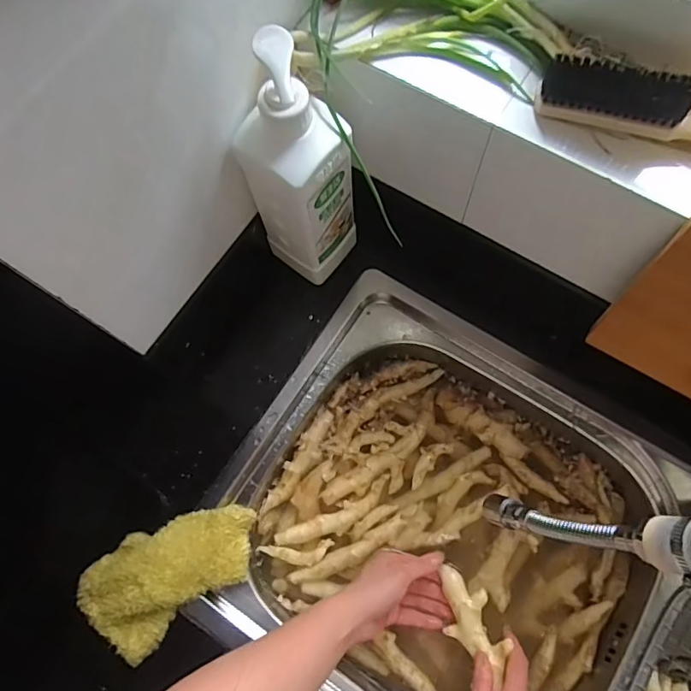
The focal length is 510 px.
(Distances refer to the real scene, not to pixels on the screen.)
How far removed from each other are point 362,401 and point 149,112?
385 mm

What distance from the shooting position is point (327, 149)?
41.5 cm

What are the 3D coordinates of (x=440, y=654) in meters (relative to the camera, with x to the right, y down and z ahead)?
(0.105, 0.341, 0.564)

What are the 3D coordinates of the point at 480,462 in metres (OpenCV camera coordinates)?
(0.157, 0.136, 0.594)

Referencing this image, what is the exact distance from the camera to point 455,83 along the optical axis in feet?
1.35

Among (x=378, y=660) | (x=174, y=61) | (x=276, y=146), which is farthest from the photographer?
(x=378, y=660)

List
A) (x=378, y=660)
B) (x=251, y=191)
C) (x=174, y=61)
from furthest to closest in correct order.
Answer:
(x=378, y=660), (x=251, y=191), (x=174, y=61)

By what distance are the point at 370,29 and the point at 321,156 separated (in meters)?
0.12

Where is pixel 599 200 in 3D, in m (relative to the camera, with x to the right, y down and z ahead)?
(0.205, -0.117, 0.413)

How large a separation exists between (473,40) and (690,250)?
0.760ft

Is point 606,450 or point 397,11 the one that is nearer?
point 397,11

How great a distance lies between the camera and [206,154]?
0.42 meters

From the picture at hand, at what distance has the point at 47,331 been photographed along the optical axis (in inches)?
20.29

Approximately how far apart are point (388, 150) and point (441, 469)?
0.36 m

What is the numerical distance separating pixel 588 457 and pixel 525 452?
0.07 metres

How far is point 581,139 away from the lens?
386 millimetres

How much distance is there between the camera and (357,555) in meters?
0.56

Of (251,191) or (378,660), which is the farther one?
(378,660)

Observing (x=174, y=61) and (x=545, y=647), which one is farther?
(x=545, y=647)

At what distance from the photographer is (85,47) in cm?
28.3

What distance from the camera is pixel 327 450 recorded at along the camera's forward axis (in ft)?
1.98

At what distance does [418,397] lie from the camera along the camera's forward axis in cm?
62.1

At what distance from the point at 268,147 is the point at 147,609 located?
0.43 meters
